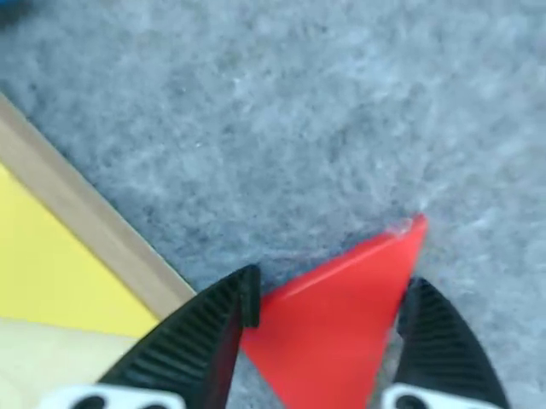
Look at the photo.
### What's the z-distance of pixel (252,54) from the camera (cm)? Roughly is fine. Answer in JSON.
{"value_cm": 12}

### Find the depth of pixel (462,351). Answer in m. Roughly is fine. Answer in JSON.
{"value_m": 0.09}

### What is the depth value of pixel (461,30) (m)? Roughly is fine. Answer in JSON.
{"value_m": 0.10}

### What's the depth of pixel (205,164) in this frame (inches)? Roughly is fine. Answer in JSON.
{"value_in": 5}

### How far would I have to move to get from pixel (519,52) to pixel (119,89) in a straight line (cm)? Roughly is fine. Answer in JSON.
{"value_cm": 12}

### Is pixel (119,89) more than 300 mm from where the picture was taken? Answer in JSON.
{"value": false}

